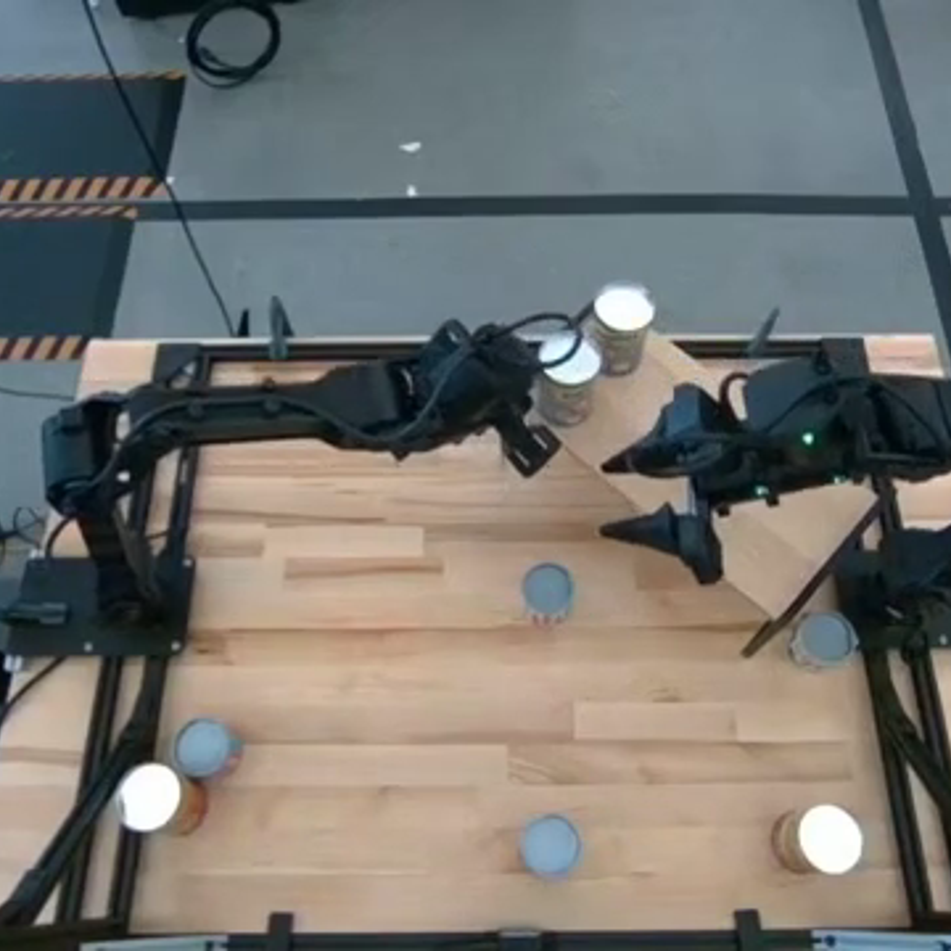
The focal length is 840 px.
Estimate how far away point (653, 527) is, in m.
0.679
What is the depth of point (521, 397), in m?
0.889
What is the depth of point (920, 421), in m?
0.614
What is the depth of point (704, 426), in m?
0.634
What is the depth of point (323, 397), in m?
0.729
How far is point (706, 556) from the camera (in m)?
0.633
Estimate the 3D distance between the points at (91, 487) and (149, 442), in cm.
6.1
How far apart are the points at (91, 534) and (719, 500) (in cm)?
57.7
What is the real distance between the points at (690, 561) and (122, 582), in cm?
60.2
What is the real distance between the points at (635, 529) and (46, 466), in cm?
48.6
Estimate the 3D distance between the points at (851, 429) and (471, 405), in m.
0.319
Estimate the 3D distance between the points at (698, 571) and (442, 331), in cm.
38.9
